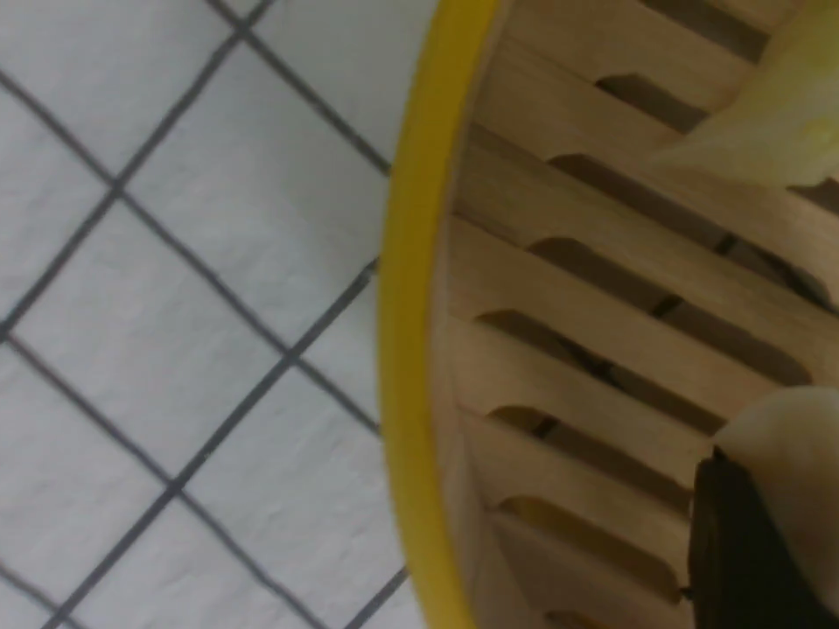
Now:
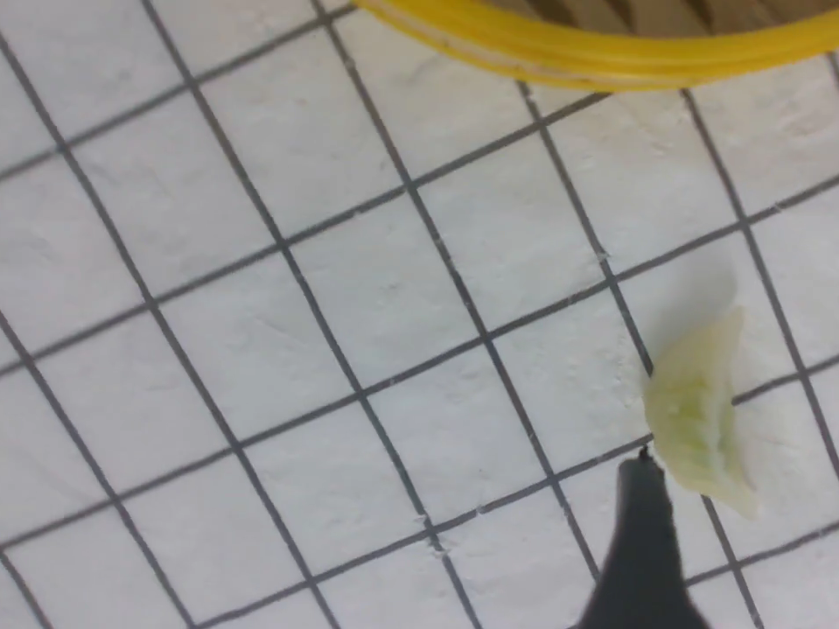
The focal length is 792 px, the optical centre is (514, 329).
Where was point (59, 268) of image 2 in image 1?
out of view
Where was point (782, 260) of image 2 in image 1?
out of view
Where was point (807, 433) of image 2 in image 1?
out of view
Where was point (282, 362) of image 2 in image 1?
out of view
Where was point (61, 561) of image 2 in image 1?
out of view
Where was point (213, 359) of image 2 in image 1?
out of view
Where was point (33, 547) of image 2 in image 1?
out of view
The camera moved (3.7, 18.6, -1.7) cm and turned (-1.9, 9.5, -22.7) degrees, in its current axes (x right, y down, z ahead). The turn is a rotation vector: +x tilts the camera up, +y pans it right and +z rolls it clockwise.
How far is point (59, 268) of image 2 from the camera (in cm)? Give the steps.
In image 1: out of view, so can't triangulate
Depth by eye: about 22.1 cm
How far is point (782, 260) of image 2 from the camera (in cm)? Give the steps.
In image 1: out of view, so can't triangulate
Depth by eye: about 22.8 cm
